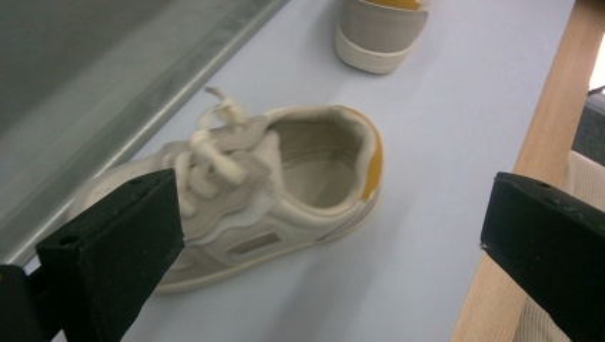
(1) camera to the point at (x=520, y=39) distance pls
[centimetres] Round it.
Solution: About 27 centimeters from the camera.
(2) If I drew a straight line from the point at (x=223, y=81) to the point at (x=520, y=39), how long would it be? [centimetres] Round it.
Solution: 26 centimeters
(3) What's the camera depth reading for the point at (x=420, y=304)? [centimetres] Round it.
Solution: Roughly 17 centimeters from the viewpoint.
